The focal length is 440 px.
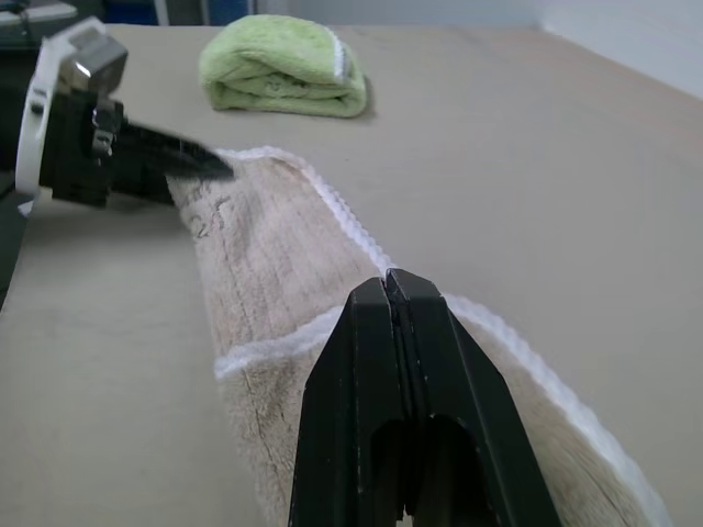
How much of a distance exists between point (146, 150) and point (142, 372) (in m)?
0.125

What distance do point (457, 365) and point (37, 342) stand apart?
0.214 meters

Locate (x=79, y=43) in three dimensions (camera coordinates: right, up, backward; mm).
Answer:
(-149, 122, -239)

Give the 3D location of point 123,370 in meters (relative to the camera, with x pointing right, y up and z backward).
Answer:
(-0.099, -0.048, -0.192)

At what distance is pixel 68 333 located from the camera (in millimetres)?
207

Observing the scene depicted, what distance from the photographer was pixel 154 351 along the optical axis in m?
0.198

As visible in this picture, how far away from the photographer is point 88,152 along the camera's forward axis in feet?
0.747

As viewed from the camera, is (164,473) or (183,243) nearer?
(164,473)

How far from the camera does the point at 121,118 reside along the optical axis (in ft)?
0.773

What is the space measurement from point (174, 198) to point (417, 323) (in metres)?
0.229

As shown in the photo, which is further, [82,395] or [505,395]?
[82,395]

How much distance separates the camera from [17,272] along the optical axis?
0.752 ft

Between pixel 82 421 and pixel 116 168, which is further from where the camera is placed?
pixel 116 168

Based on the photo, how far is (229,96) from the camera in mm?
392

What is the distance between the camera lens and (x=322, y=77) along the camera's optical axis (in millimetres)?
383

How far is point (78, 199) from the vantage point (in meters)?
0.241

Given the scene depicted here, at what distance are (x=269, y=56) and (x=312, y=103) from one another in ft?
0.184

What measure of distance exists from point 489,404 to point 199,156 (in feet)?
0.802

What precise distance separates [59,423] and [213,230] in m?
0.116

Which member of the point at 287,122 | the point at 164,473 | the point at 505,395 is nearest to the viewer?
the point at 505,395

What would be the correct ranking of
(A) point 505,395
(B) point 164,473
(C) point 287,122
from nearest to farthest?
(A) point 505,395
(B) point 164,473
(C) point 287,122

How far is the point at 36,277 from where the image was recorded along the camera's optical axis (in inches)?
9.00

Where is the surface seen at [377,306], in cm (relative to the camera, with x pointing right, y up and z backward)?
(0.5, -0.8, -7.6)
